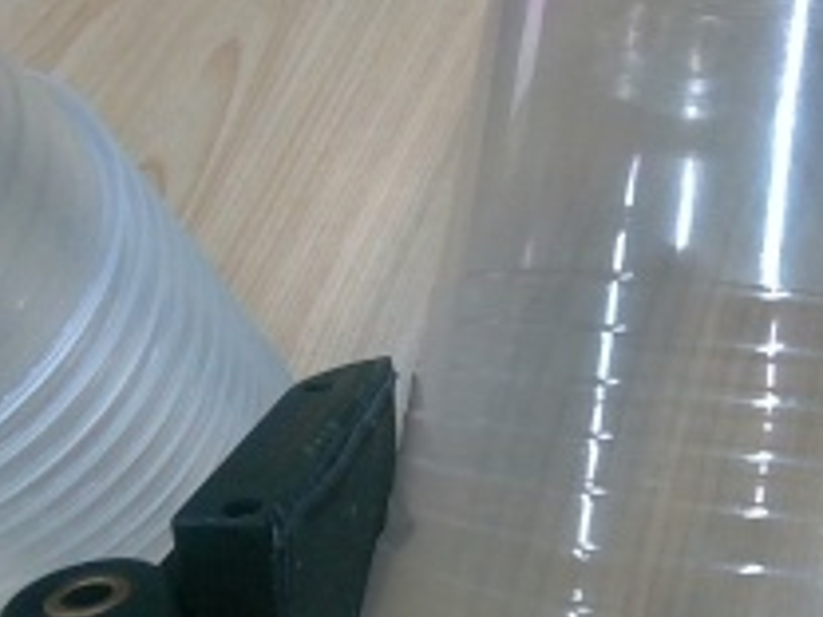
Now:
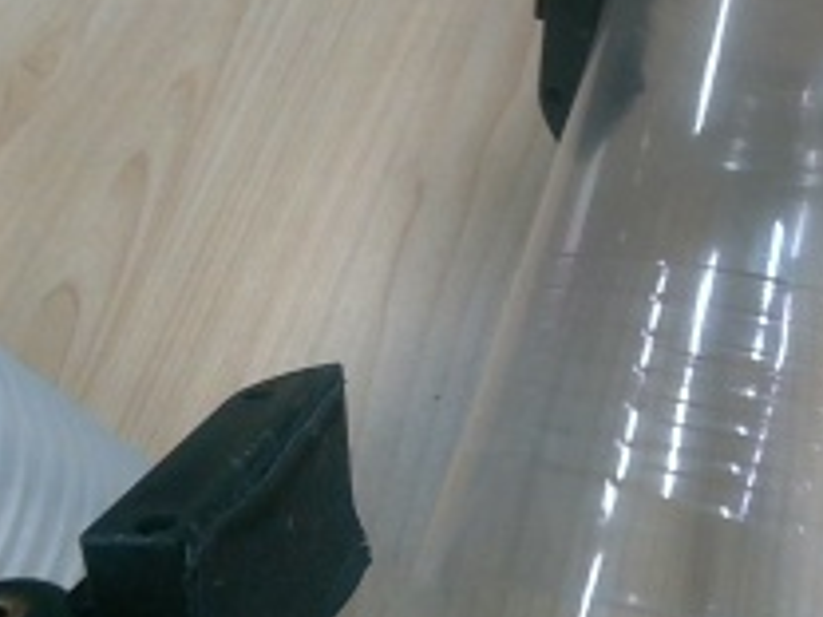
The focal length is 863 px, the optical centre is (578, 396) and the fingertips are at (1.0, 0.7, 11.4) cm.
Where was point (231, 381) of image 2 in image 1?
[317, 274]
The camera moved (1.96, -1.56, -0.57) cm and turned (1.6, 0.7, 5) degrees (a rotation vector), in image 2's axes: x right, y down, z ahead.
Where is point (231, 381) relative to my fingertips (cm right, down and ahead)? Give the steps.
In image 1: (317, 274)
Lens distortion: small
With the camera's turn undone = (317, 274) rotated by (-1.6, -0.7, -5) degrees = (298, 322)
Parallax in x = 298 - 231 = 67 px
Pixels from centre = 298 - 578 = -280 px
Depth = (focal length * move right - pixels from centre * move ahead) / parallax = (863 * 1.96 - (-280) * (-0.57)) / 67 = (1691.48 - 159.6) / 67 = 1531.88 / 67 = 22.9 cm
Right of the camera = (x - centre x) * depth / focal length = (231 - 578) * 22.9 / 863 = -9.2 cm
Down from the camera = (y - centre y) * depth / focal length = (381 - 396) * 22.9 / 863 = -0.4 cm
Offset = (right, down, depth) - fingertips = (-9.2, -0.4, 22.9) - (1.0, 0.7, 11.4) = (-10.2, -1.1, 11.5) cm
If I closed now, would that point be between the fingertips? no
